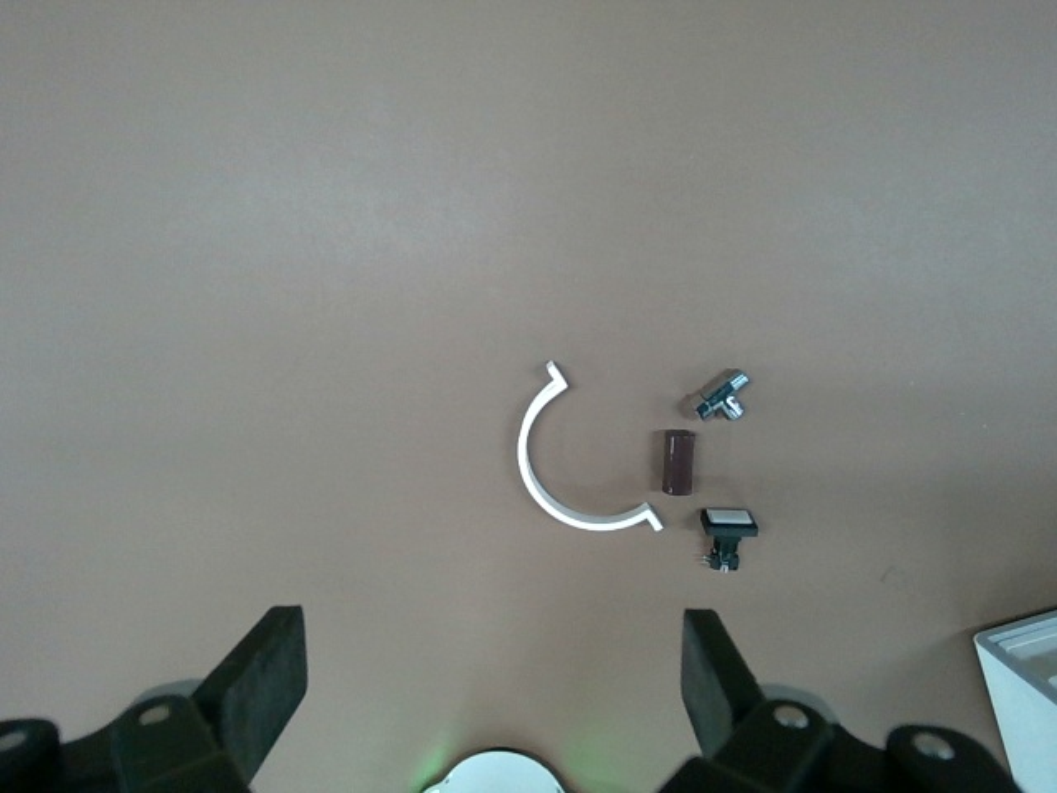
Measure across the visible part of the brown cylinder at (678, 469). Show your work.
Real size ≈ 6.4 cm
Edge pixels: (677, 495), (680, 430)
Size in the image = √((680 - 677)² + (495 - 430)²) = 65 px
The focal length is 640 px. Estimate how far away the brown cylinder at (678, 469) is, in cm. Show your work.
Depth = focal length × real size / size in the image = 640 × 6.4 / 65 = 63.0 cm
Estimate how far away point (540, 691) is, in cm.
70.4
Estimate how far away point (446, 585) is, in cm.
68.7
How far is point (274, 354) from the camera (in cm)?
65.1
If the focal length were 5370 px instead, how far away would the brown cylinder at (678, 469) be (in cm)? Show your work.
Depth = focal length × real size / size in the image = 5370 × 6.4 / 65 = 528.7 cm
